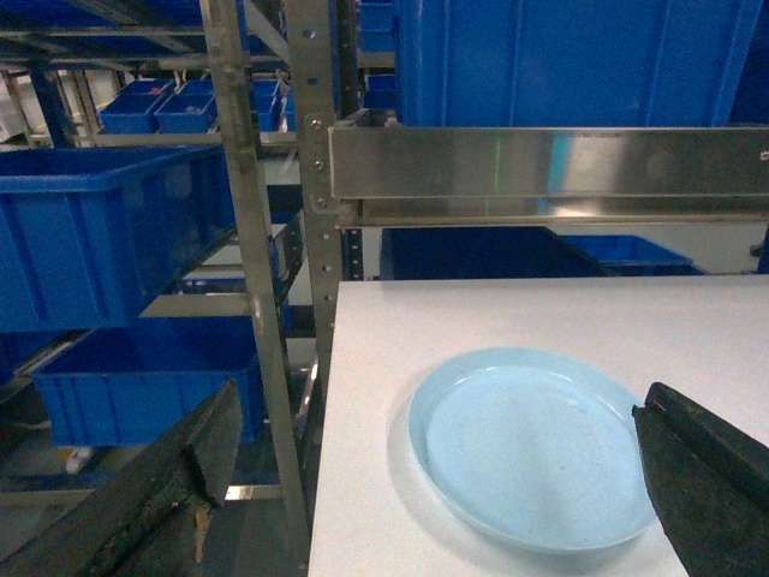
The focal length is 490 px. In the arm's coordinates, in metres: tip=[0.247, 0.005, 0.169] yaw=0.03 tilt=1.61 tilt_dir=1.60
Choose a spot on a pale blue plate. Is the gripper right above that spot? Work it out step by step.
Pale blue plate: pixel (529, 444)
Spot straight below the gripper: below the picture
Offset right in the picture ≈ 0.093 m
Offset up in the picture ≈ 0.182 m
Picture right, in the arm's axes = (cos(yaw), sin(yaw)) = (cos(0.03), sin(0.03)) = (1.000, 0.030)
Picture up, in the arm's axes = (-sin(yaw), cos(yaw)) = (-0.030, 1.000)
Move = offset right · picture right + offset up · picture up = 0.093 · (1.000, 0.030) + 0.182 · (-0.030, 1.000) = (0.088, 0.185) m
Goal = tip + move = (0.247, 0.005) + (0.088, 0.185) = (0.335, 0.190) m
Length of the move = √(0.088² + 0.185²) = 0.205 m
Lined up (within 0.02 m)? 0.205 ≥ 0.02, so no
